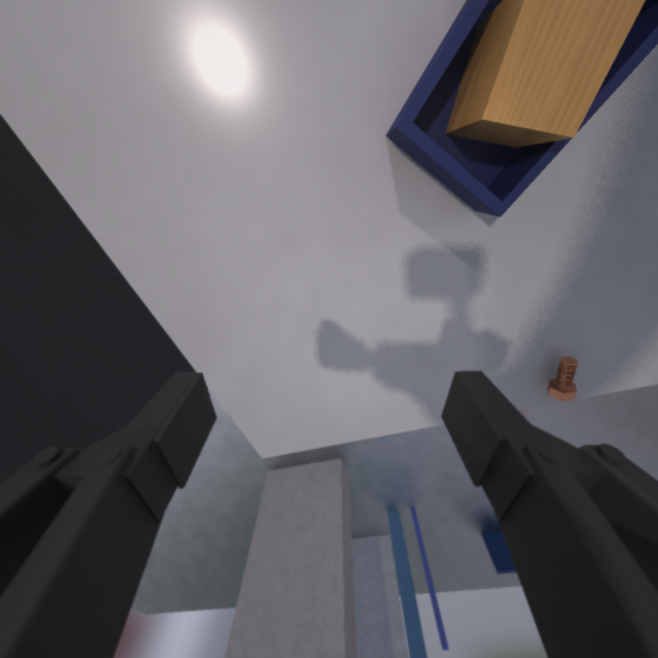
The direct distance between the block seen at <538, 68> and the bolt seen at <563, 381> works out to 24.1 centimetres.
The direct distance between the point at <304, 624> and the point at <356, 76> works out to 176.5 centimetres.
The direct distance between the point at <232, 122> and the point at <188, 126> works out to 2.7 centimetres.
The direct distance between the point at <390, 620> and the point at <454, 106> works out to 289.4 centimetres.
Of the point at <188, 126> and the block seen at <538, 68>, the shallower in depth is the block seen at <538, 68>.
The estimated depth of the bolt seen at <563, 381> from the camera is 23.6 centimetres.
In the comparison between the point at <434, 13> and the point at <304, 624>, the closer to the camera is the point at <434, 13>.
